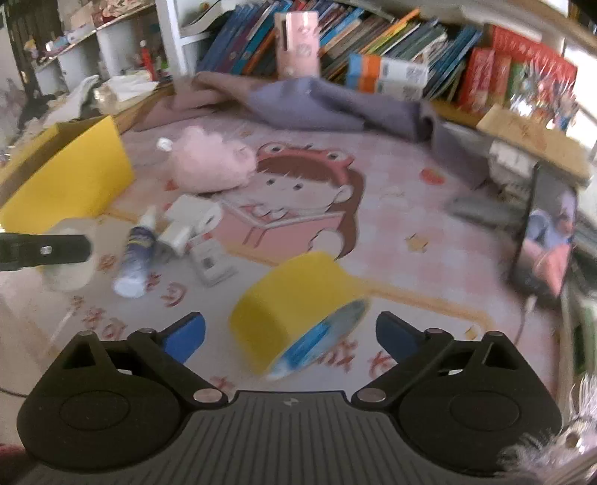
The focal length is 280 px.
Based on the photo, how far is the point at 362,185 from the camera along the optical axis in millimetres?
339

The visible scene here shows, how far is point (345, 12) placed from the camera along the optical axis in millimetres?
384

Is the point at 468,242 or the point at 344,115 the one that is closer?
the point at 468,242

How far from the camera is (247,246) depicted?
0.285 metres

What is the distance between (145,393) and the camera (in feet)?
0.174

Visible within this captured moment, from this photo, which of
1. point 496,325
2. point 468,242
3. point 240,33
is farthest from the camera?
point 240,33

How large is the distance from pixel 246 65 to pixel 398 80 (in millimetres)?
356

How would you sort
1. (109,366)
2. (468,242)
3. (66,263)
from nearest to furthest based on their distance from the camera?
(109,366) → (66,263) → (468,242)

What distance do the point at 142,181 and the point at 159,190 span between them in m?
0.052

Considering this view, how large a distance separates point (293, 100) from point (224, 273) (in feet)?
1.035

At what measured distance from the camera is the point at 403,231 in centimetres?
28.6

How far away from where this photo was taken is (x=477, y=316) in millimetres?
214

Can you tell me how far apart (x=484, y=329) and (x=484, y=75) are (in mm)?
485

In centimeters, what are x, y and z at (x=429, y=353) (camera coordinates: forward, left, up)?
(7.1, -4.2, -3.1)

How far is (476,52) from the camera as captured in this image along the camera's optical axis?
1.081ft

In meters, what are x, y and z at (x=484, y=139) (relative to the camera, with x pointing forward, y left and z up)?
(0.383, -0.351, 0.197)

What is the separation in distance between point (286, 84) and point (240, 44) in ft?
0.810

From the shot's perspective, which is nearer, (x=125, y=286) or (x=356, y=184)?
(x=125, y=286)

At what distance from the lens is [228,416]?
0.050 metres

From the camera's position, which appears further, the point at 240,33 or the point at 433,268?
the point at 240,33

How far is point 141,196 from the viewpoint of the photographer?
0.356 metres

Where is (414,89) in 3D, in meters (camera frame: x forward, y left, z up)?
(0.410, -0.228, 0.291)

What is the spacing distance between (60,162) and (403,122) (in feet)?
1.657
